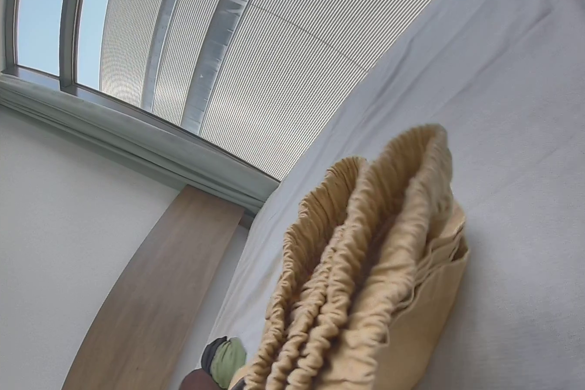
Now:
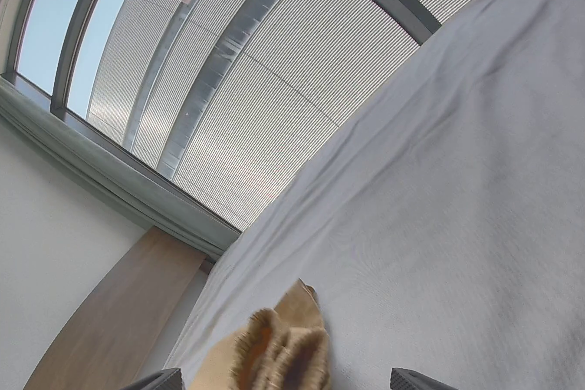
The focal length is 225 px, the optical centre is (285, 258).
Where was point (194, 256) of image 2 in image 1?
[233, 211]
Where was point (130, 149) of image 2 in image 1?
[150, 112]
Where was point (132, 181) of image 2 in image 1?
[158, 141]
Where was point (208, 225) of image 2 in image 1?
[244, 176]
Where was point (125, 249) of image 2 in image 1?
[161, 212]
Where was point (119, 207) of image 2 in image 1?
[148, 171]
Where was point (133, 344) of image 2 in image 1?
[180, 306]
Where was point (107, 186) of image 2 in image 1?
[133, 150]
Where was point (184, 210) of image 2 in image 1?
[217, 163]
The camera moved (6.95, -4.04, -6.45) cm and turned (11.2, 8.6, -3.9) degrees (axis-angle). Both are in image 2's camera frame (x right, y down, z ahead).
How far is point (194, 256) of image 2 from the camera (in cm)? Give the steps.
In image 1: (233, 211)
Lens distortion: small
With the camera's turn undone = (233, 211) rotated by (-11.2, -8.6, 3.9) degrees = (199, 250)
Parallax in y = 250 - 256 = -6 px, too small to triangulate
Estimated depth ≈ 131.5 cm
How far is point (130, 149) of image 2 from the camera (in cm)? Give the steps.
In image 1: (150, 112)
Lens distortion: too large to triangulate
Estimated depth ≈ 114.7 cm
